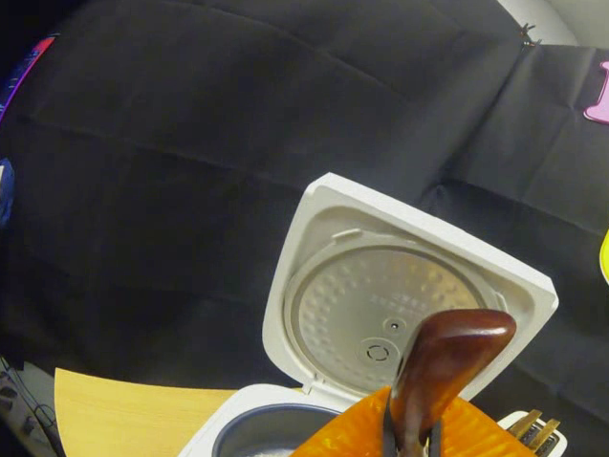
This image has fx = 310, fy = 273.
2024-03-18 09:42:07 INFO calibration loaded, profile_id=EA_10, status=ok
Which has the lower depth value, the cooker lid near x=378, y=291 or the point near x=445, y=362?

the point near x=445, y=362

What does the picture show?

A white rice cooker stands open in front of a black sheet, with a glossy brown object and orange gripper fingers in the foreground.

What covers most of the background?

Black fabric-like sheeting

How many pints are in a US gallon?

8 pints

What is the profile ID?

EA_10

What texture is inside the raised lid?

The inside of the lid has a ring of small round bumps.

